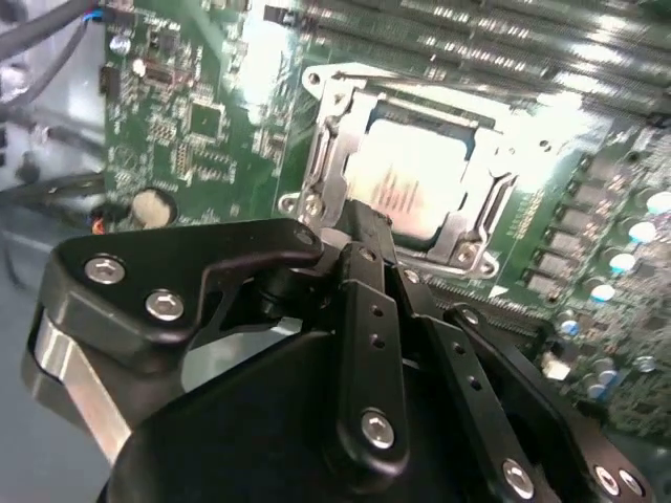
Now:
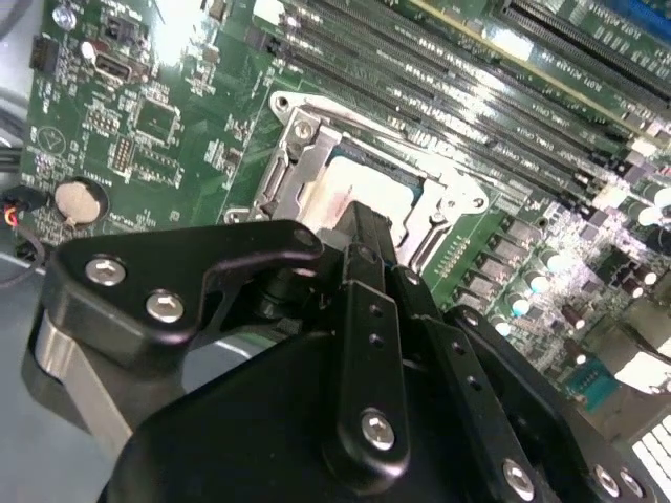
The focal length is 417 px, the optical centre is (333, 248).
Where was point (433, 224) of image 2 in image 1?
[494, 178]
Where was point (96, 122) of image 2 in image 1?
[157, 133]
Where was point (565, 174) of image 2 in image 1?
[652, 91]
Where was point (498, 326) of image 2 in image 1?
[596, 291]
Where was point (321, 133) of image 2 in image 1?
[355, 101]
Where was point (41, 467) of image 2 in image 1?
hidden
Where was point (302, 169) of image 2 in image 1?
[343, 141]
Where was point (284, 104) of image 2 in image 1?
[317, 79]
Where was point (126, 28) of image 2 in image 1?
[167, 41]
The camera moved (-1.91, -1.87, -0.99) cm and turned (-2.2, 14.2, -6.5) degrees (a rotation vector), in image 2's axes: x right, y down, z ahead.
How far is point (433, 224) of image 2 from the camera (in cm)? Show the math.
Match in image 1: (494, 178)
Lens distortion: small
Without the rotation = (494, 178) rotated by (2.2, -14.2, 6.5) degrees = (392, 178)
Parallax in y = 178 − 224 = -46 px
Pixels from centre = 178 − 248 = -70 px
Depth = (focal length × move down − pixels from centre × move ahead) ÷ parallax = (417 × (-1.87) − (-70) × (-0.99)) ÷ (-46) = (-779.79 − 69.3) ÷ (-46) = -849.09 ÷ (-46) = 18.5 cm
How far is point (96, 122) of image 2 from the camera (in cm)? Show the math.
Match in image 1: (157, 133)
Lens distortion: small
Without the rotation = (157, 133) rotated by (2.2, -14.2, 6.5) degrees = (33, 68)
Parallax in x = 33 − 96 = -63 px
Pixels from centre = 33 − 333 = -300 px
Depth = (focal length × move right − pixels from centre × move ahead) ÷ parallax = (417 × (-1.91) − (-300) × (-0.99)) ÷ (-63) = (-796.47 − 297) ÷ (-63) = -1093.47 ÷ (-63) = 17.4 cm
